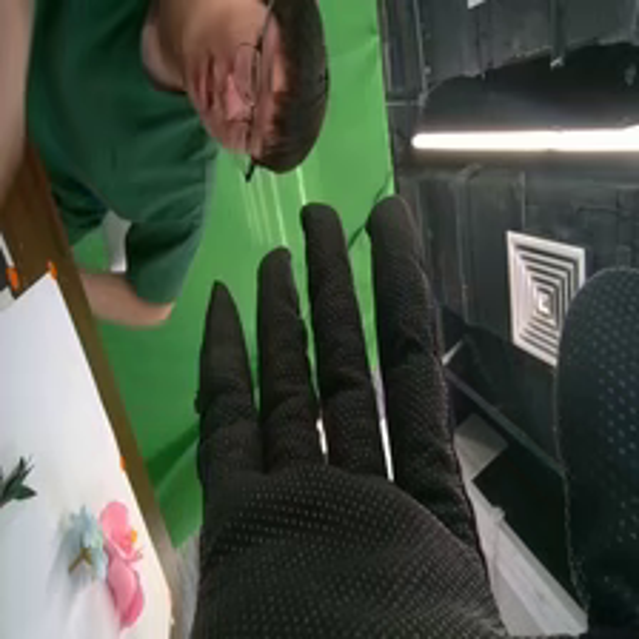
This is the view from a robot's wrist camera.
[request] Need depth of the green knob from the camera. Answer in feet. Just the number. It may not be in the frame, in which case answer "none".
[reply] none
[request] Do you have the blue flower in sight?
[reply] yep
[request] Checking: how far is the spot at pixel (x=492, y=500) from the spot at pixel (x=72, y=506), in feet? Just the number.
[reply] 10.1
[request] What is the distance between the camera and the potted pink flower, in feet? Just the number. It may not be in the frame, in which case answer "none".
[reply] none
